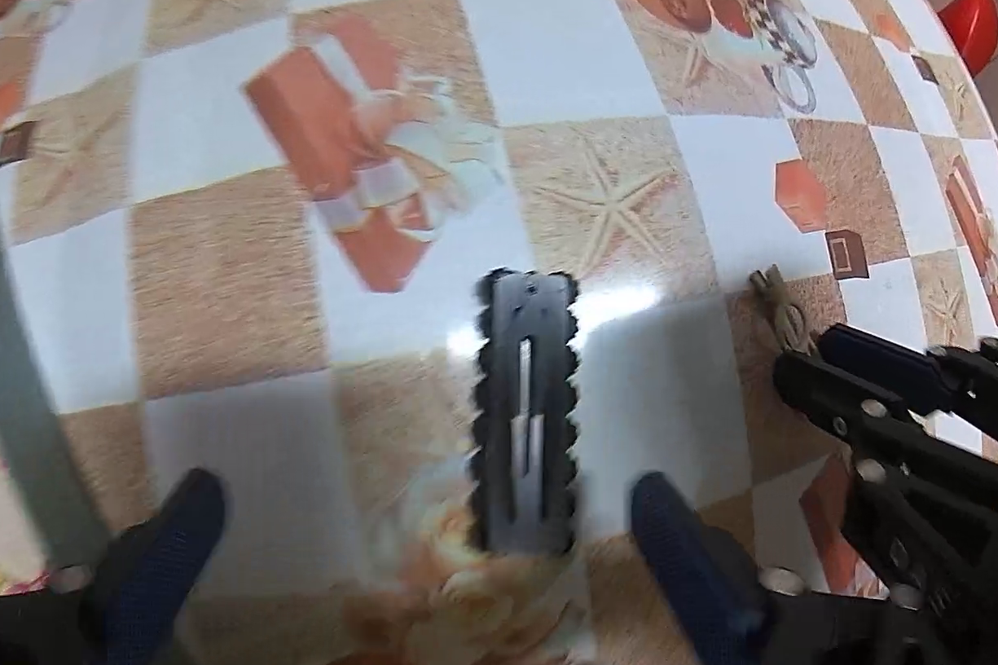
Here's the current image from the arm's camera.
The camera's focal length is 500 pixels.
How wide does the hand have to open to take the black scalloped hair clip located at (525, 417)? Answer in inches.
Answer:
About 1.1 inches
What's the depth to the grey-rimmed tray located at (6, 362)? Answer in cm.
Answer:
About 12.5 centimetres
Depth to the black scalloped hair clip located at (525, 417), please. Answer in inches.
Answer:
About 5.4 inches
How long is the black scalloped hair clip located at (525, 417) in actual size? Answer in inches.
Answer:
About 3.1 inches
